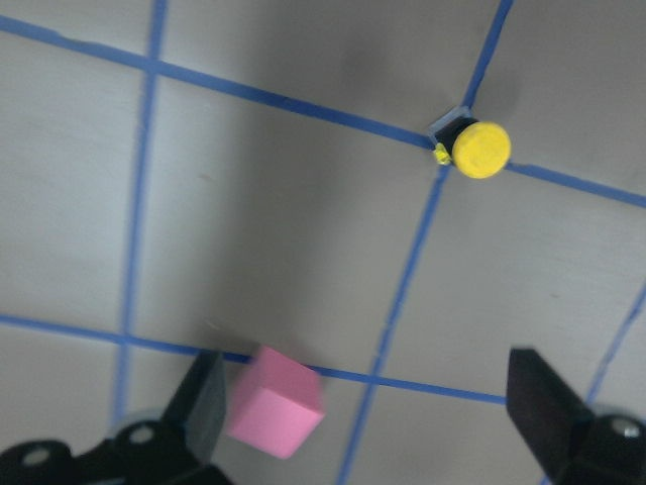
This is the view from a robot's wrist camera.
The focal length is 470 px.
Input: Hey, which is nearer the camera, the point at <419, 215> or the point at <346, 18>?
Output: the point at <346, 18>
Input: Could you figure out which of the point at <408, 109> and the point at <573, 326> is farther away?
Output: the point at <573, 326>
Input: quick check: the point at <270, 323> or the point at <77, 28> closer to cam?
Output: the point at <77, 28>
Input: What's the distance from my viewpoint to the point at <481, 401>?
Output: ~504 mm
Input: What is the true 3D distance from the point at <481, 401> to the point at <77, 28>?
Output: ~498 mm
Input: Measure the point at <573, 326> to the point at <408, 109>, straight line.
Output: ~284 mm
Input: Estimate the true distance between the point at <346, 18> and the point at <270, 323>.
Output: ~267 mm
